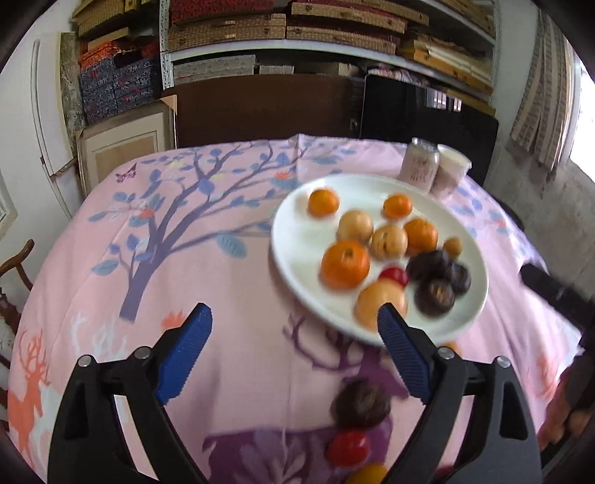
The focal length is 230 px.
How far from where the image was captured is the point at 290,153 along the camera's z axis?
43.0cm

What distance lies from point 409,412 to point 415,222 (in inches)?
7.66

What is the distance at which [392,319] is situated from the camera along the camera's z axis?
94 mm

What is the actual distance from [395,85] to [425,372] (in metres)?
1.130

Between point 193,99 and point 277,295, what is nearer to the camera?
point 277,295

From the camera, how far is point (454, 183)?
32.9 cm

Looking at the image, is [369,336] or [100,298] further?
[100,298]

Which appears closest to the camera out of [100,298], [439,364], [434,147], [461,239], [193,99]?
[439,364]

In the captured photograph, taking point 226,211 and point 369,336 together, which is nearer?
point 369,336

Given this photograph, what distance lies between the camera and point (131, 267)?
0.730 feet

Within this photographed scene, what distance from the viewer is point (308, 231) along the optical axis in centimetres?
26.4

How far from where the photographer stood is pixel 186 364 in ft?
0.256

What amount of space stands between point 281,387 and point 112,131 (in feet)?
4.168

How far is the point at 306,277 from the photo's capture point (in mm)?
218

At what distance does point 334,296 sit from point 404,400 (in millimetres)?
116

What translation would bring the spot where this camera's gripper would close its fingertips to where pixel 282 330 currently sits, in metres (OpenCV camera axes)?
(-0.010, 0.037, 0.056)

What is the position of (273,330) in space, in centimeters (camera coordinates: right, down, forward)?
(-1.8, 7.2, 18.6)

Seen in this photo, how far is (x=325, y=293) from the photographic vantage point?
0.205 m

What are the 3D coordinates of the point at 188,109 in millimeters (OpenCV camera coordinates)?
(-485, -626, 836)

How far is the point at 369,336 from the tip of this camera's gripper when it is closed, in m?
0.065

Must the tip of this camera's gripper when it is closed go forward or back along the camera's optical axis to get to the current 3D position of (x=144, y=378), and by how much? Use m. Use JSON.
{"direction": "back", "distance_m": 0.076}

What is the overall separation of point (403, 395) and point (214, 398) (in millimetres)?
151

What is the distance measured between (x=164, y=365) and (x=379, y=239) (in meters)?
0.218

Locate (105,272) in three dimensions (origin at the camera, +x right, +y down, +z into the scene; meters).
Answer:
(-0.235, 0.034, 0.211)

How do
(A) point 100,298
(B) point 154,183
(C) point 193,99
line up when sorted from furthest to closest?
(C) point 193,99 > (B) point 154,183 > (A) point 100,298

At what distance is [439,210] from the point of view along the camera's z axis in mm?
280

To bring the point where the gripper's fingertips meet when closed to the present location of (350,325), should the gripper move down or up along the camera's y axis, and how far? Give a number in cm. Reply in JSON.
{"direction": "down", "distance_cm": 2.3}
